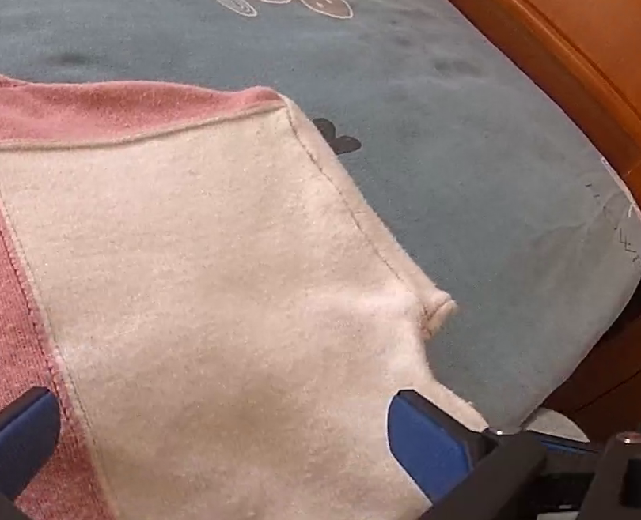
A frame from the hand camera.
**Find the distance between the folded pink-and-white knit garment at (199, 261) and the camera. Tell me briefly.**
Estimated at 24.0 cm.

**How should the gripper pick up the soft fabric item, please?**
Pinch an edge gently and lift slowly

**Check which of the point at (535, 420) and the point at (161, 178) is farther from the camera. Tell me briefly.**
I'd go with the point at (535, 420).

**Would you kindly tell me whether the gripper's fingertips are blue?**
Yes, they are blue

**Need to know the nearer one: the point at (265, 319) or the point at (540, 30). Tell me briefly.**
The point at (265, 319), it seems.

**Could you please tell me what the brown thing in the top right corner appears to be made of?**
Polished wood, by its look

